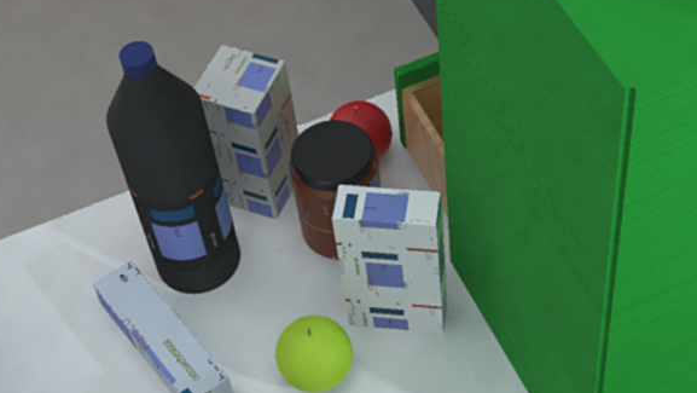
The depth at the box near column 391, row 258 is 1.28 m.
Looking through the camera, the point at column 443, row 113 is about 1.23 m away.
With the point at column 677, row 244 set to zero depth, the point at column 404, row 312 sits at 0.36 m.
As far as I can tell, the point at column 34, row 90 is 2.86 m from the camera.
The camera is separated from the point at column 463, row 232 by 1.32 m.
The distance between the lens and the point at column 22, row 88 is 2.87 m.
